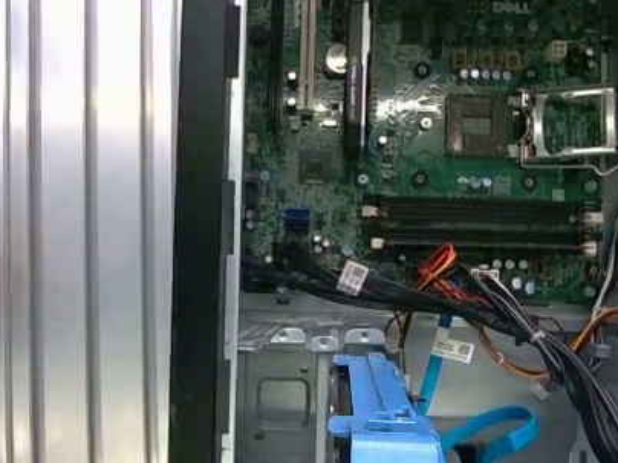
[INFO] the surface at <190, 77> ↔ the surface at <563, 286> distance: 28.6 cm
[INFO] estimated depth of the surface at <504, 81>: 41.5 cm
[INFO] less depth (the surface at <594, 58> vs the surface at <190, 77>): the surface at <190, 77>
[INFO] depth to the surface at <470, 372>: 41.8 cm
